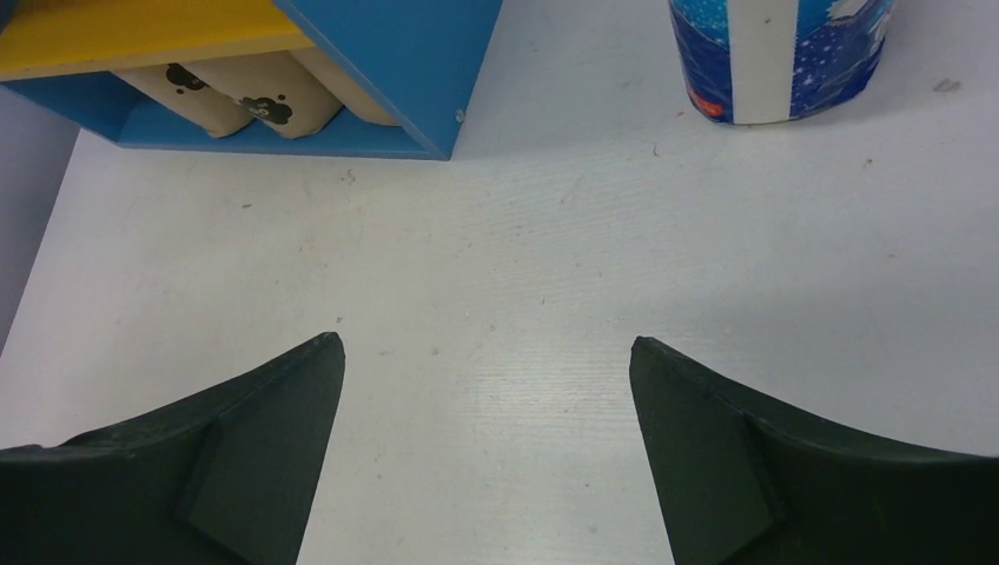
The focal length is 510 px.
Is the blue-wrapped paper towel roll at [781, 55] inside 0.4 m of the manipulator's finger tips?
Yes.
